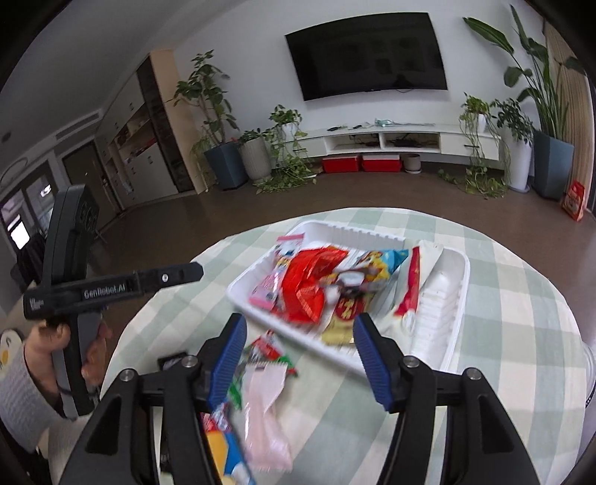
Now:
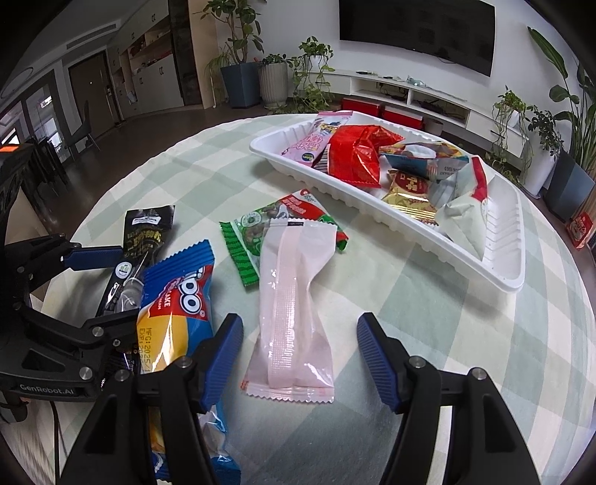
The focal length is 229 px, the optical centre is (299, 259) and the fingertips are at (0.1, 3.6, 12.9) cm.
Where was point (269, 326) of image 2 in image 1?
[249, 435]
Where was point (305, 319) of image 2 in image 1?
[264, 432]
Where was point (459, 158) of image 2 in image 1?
[382, 278]
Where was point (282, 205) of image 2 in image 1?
[255, 347]
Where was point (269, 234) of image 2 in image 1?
[245, 377]
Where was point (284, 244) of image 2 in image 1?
[252, 385]
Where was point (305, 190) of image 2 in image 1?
[270, 330]
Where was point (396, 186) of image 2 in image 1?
[334, 317]
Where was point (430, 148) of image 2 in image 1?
[359, 272]
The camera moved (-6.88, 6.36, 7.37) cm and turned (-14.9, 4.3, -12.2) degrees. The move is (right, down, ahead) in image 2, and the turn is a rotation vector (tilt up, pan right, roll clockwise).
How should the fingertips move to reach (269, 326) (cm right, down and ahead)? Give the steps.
Same point in image 1: (249, 435)
Lens distortion: too large to triangulate
Depth by eye ~ 11.0 cm
Right of the camera ~ -1.5 cm
Down from the camera ~ 3.4 cm
Offset = (right, down, depth) - fingertips = (-1.5, 3.4, 11.0) - (0.1, 3.6, 12.9) = (-1.6, -0.2, -1.9) cm
Between the fingers? yes
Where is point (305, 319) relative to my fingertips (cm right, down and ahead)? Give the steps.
Same point in image 1: (264, 432)
Lens distortion: too large to triangulate
Depth by eye ~ 11.0 cm
Right of the camera = (x - centre x) * depth / focal length = (305 - 299) * 11.0 / 229 = 0.3 cm
Down from the camera = (y - centre y) * depth / focal length = (319 - 259) * 11.0 / 229 = 2.9 cm
Offset = (right, down, depth) - fingertips = (0.3, 2.9, 11.0) - (0.1, 3.6, 12.9) = (0.2, -0.7, -1.9) cm
Between the fingers? maybe
